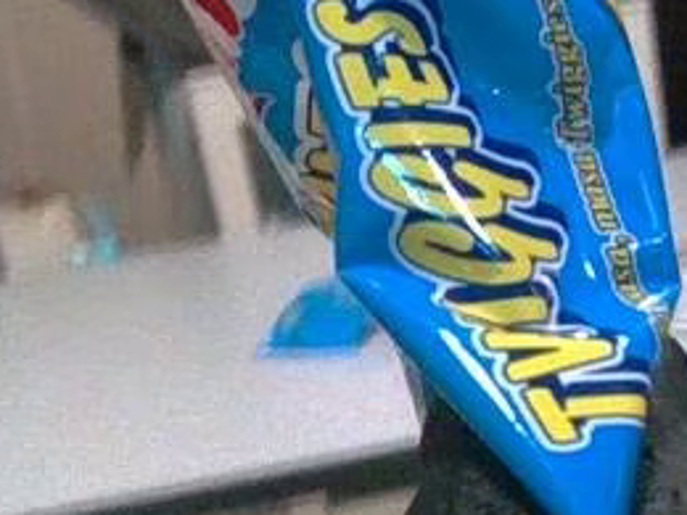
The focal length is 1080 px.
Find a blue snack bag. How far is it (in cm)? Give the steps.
Position in the image: (434, 72)
Opposite edges: (302, 204), (617, 21)
Apparent span = sqrt((617 - 302)^2 + (204 - 21)^2) = 364 px
True span: about 3.3 cm
Distance from the camera = focal length * true span / apparent span = 1080 * 3.3 / 364 = 9.8 cm
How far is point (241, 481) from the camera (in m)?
0.508
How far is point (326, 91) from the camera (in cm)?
9.0
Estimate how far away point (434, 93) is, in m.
0.091
